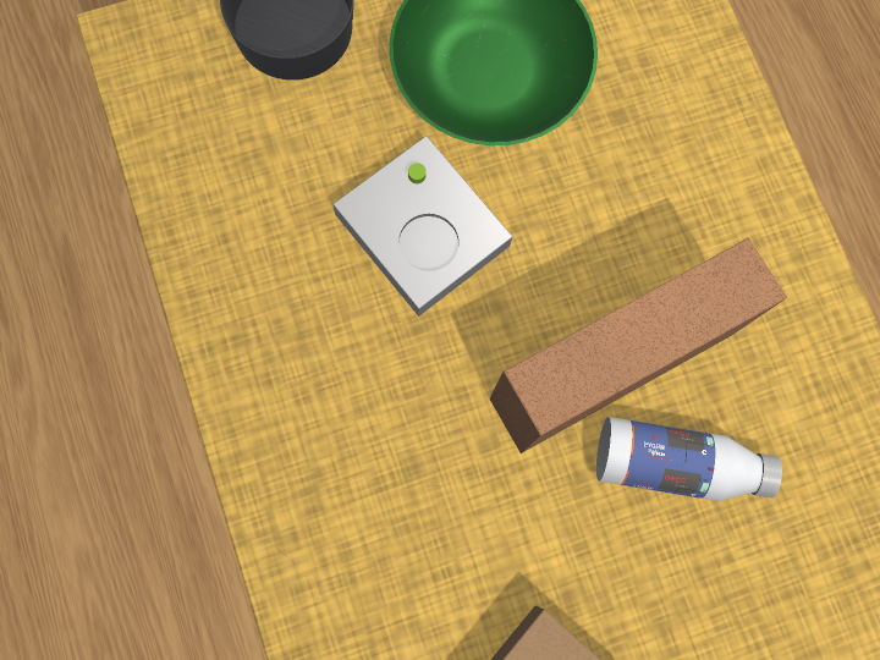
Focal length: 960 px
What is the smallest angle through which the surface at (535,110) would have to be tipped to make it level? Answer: 29°.
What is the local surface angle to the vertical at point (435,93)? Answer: 63°.
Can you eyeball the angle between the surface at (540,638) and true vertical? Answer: 90°.
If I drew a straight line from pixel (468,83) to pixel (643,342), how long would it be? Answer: 28.1 cm.
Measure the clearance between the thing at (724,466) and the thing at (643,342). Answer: 0.8 cm.
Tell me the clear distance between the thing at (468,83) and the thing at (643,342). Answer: 15.2 cm.
